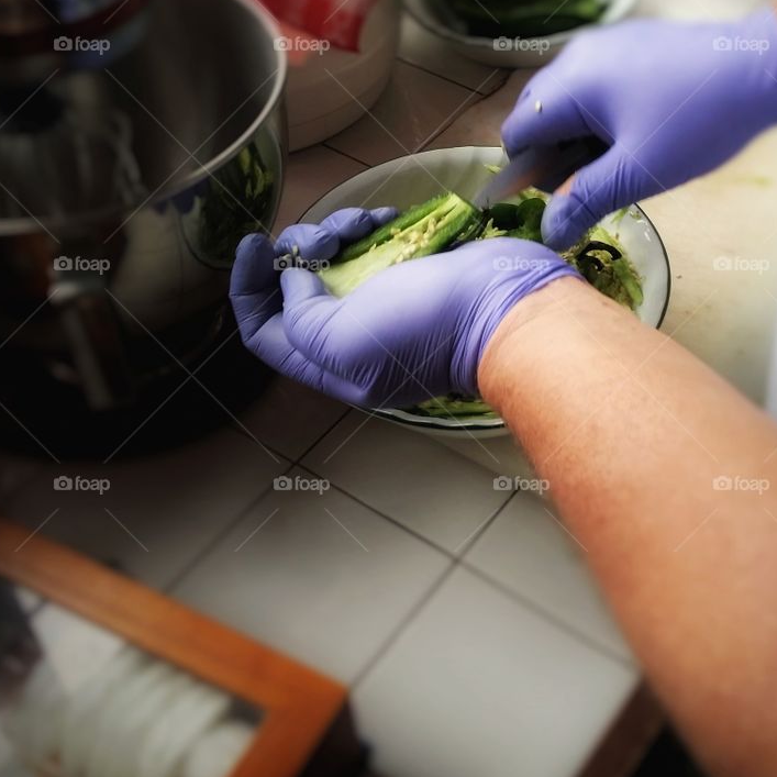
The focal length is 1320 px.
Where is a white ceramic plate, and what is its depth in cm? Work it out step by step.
Pixel: (467, 184)
Opposite edges: (343, 184), (664, 307)
Apparent span = sqrt((664 - 343)^2 + (307 - 184)^2) = 344 px
True span: about 20.2 cm
Depth = focal length * true span / apparent span = 1320 * 20.2 / 344 = 77.5 cm
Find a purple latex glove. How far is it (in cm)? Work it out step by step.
Pixel: (384, 311)
Opposite edges: (234, 314), (575, 275)
Apparent span = sqrt((575 - 234)^2 + (314 - 275)^2) = 343 px
True span: about 19.8 cm
Depth = focal length * true span / apparent span = 1320 * 19.8 / 343 = 76.2 cm
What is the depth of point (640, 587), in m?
0.667
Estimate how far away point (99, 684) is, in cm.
62.8
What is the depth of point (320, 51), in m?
0.822
